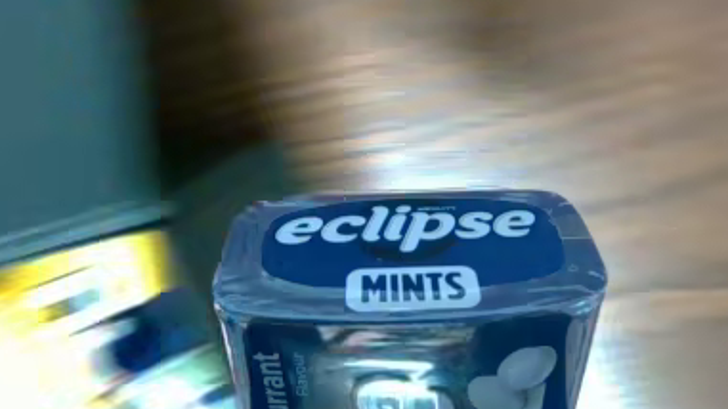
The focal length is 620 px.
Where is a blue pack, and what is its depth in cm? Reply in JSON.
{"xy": [407, 302], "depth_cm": 6.2}
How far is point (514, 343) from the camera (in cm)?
6.3
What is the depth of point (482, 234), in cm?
6.9
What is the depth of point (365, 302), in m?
0.06
